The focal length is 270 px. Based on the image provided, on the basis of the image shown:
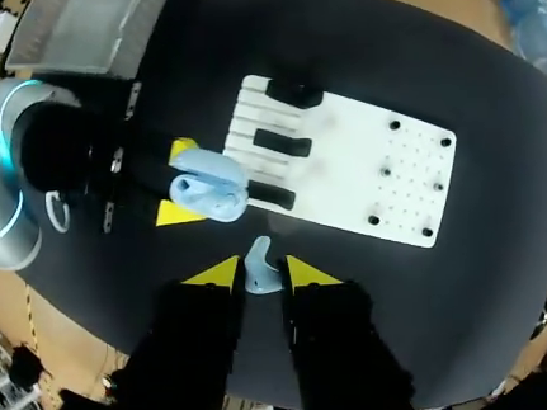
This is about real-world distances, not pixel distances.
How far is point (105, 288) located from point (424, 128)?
0.526 meters

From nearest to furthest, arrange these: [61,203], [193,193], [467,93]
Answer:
[193,193], [467,93], [61,203]

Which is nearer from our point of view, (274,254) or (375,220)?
(375,220)

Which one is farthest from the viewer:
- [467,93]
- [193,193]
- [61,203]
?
[61,203]

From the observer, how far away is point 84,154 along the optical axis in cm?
17.8

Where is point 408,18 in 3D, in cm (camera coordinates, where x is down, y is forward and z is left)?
(-26.8, 28.9, -20.4)

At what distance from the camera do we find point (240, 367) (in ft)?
1.173

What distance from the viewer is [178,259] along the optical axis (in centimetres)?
34.5

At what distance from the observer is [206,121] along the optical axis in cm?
32.4

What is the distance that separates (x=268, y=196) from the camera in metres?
0.300

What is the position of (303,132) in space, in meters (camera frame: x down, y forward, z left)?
(-0.086, 0.311, -0.037)

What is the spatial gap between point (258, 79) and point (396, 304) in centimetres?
35.5

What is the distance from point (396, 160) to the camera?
30.6 cm

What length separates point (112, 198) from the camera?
19.3 centimetres

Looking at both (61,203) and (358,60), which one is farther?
(61,203)

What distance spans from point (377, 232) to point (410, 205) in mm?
56

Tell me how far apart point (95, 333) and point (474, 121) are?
2.358ft

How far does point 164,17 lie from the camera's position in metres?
0.314

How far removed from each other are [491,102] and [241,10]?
1.342 feet

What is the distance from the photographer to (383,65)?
11.85 inches

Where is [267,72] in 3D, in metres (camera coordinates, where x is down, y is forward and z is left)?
(-0.168, 0.313, 0.008)

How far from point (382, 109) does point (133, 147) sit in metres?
0.283

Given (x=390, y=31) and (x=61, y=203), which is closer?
(x=390, y=31)
